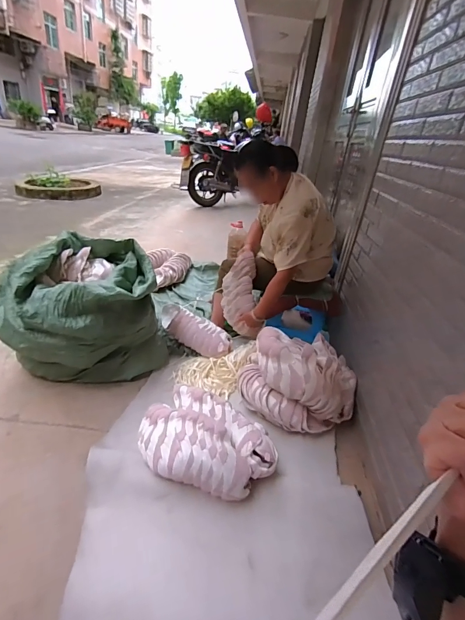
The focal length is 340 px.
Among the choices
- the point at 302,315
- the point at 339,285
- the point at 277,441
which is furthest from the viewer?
the point at 302,315

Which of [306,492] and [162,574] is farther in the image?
[306,492]

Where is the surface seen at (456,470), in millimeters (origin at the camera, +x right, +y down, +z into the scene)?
(145, 103, 217)

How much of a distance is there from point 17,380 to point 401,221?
1645 mm

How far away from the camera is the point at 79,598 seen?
78.1 centimetres

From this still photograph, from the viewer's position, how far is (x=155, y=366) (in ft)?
4.968

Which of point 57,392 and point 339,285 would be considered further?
point 339,285

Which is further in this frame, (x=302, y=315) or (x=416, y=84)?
(x=302, y=315)

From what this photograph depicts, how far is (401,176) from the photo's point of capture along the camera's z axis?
1269 millimetres

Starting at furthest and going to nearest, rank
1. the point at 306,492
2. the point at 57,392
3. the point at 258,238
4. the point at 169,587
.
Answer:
the point at 258,238
the point at 57,392
the point at 306,492
the point at 169,587

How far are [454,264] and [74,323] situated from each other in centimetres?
119.3

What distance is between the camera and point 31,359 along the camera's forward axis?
129.6 cm

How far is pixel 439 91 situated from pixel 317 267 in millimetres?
726

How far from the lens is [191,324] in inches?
62.04

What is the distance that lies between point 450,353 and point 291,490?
0.604 metres

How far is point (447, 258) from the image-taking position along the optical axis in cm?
87.7

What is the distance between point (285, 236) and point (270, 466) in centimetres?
84.3

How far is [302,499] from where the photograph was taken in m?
1.008

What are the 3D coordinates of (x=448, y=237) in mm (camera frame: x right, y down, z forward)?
(569, -192, 879)

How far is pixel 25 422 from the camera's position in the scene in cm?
120.6

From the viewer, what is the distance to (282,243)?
1371 millimetres

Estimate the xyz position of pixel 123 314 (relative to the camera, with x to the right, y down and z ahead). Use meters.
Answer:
(-0.429, 0.015, 1.322)

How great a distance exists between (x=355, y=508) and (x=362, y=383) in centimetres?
46.1
